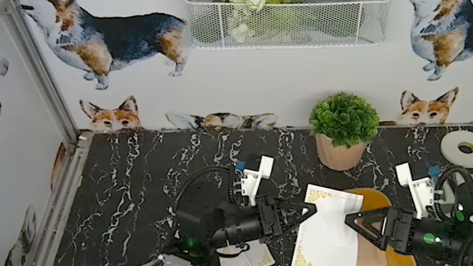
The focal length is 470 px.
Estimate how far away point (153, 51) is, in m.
1.09
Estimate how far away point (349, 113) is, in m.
1.02
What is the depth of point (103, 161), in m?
1.19
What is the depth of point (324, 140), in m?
1.07
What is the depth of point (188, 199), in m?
0.68
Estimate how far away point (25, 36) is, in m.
1.01
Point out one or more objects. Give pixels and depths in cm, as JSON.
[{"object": "white tape roll", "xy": [450, 144], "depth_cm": 121.0}, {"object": "potted green plant", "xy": [342, 124], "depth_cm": 101.3}]
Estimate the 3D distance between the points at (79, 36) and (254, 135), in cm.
47.5
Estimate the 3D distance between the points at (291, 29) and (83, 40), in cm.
49.4
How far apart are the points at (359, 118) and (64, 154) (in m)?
0.78
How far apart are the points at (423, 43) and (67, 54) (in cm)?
82.8
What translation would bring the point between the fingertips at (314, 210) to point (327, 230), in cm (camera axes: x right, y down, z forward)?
2.1, 3.3, -0.4
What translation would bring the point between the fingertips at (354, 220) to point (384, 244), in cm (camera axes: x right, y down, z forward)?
2.8, 2.5, -8.9
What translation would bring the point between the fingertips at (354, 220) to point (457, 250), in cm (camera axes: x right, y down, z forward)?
12.8, 3.2, -10.2
